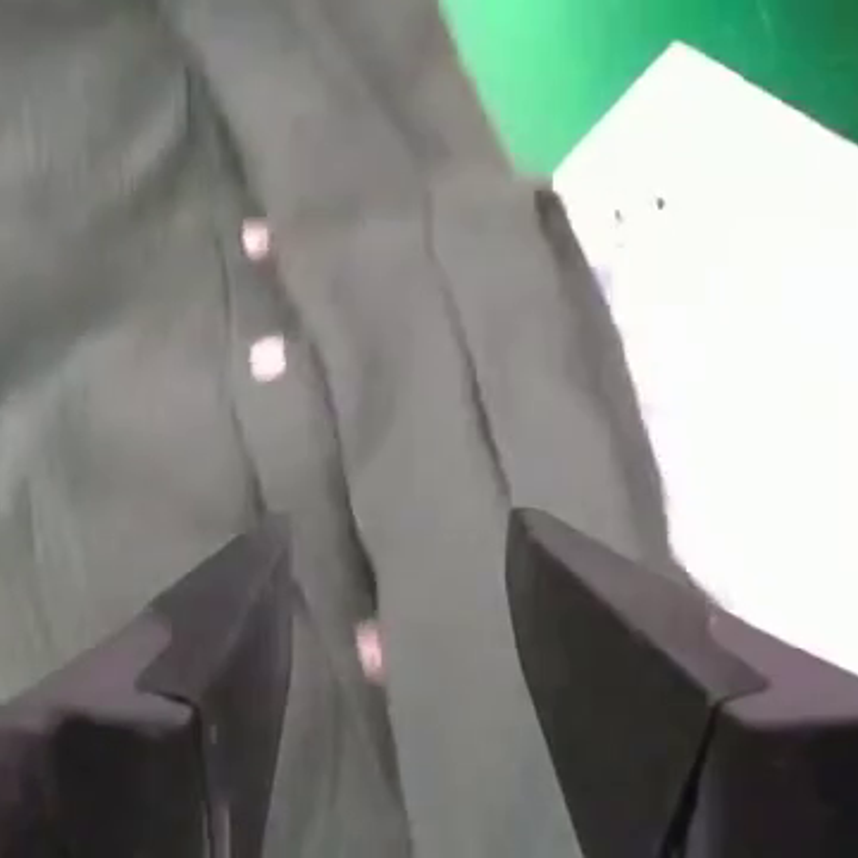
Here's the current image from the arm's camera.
- How deep is the olive-green garment located at (x=284, y=103) relative to the fingertips, in the gripper's pointing direction? Measure in centimetres. A rough figure will do.
- I'd say 25 cm.
- Tell me how to nudge the arm so it's aiming right at the olive-green garment located at (x=284, y=103). Measure in centimetres. A rough figure will do.
- The offset is 3 cm to the left and 7 cm up.
